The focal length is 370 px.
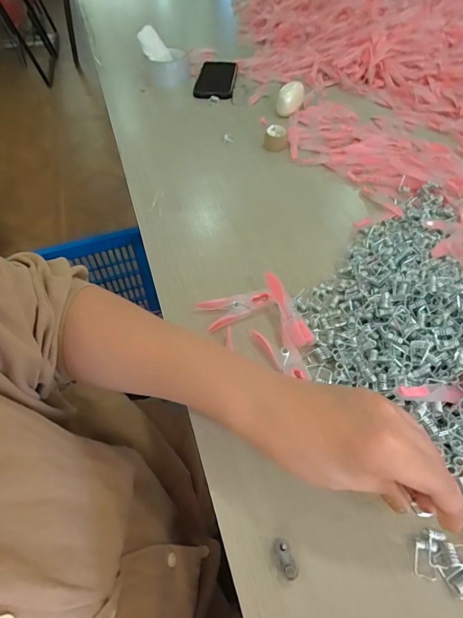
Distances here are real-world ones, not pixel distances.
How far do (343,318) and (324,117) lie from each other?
401 mm

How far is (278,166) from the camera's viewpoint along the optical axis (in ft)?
1.776

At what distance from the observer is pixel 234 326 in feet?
1.197

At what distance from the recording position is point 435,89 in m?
0.655

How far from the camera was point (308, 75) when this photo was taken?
0.707 m

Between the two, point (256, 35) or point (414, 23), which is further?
point (256, 35)

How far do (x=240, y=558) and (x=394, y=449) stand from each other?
0.135 meters

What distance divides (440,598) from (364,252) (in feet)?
1.008

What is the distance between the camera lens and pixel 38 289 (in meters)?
0.278

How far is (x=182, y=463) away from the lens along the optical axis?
43.6 cm

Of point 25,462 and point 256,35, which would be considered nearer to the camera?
point 25,462

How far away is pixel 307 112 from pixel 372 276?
14.93 inches

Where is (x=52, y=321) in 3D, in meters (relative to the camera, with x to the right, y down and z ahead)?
(-0.137, 0.010, 0.281)

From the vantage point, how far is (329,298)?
0.381 meters

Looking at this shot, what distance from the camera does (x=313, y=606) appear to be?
23.1 cm

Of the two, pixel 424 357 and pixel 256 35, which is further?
pixel 256 35

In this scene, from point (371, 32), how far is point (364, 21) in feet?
0.222

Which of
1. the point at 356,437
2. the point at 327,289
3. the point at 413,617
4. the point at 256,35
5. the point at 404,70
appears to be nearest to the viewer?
the point at 356,437

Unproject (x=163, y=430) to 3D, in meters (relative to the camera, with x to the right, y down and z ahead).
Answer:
(-0.085, 0.151, 0.458)

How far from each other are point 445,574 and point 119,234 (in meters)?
0.851

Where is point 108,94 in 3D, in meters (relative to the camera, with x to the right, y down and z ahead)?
(-0.219, -0.381, 0.652)

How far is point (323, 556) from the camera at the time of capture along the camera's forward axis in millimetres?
246

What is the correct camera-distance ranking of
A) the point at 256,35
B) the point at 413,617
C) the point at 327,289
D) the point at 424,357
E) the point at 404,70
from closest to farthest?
the point at 413,617 → the point at 424,357 → the point at 327,289 → the point at 404,70 → the point at 256,35
